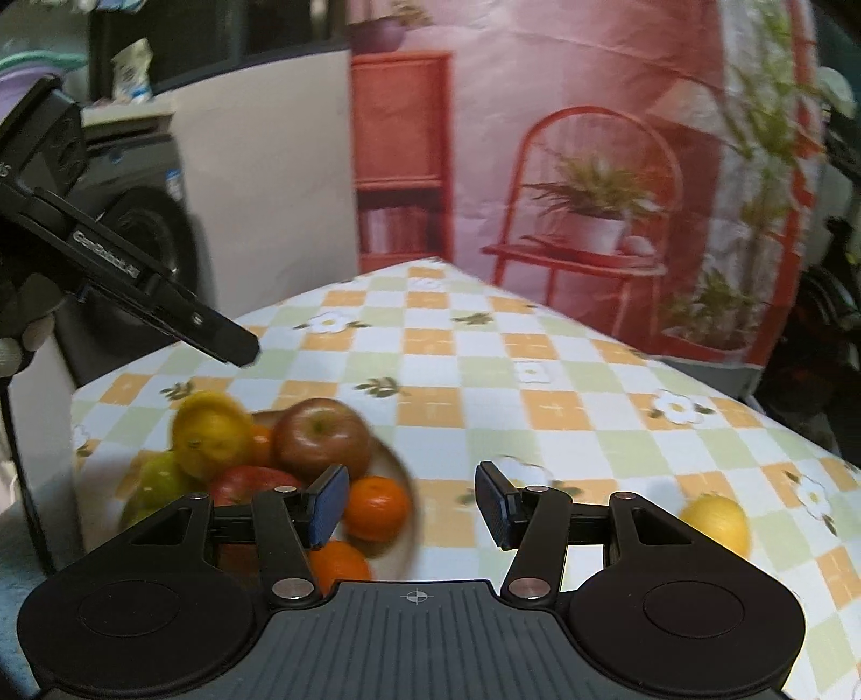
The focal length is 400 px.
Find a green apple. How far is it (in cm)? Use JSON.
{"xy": [156, 485], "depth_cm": 20.7}
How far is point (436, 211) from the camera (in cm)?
79.1
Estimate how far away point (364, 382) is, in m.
0.368
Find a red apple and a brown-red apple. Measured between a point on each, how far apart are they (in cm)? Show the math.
Red apple: at (242, 482), depth ≈ 18.7 cm
Brown-red apple: at (323, 442), depth ≈ 22.5 cm
Offset across the image ≈ 3.9 cm
Depth offset = 22.5 − 18.7 = 3.8 cm
Total distance = √(offset across the image² + depth offset²) = √(3.9² + 3.8²) = 5.4 cm
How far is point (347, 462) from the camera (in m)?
0.226
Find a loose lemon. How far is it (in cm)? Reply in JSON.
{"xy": [716, 525], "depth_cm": 16.7}
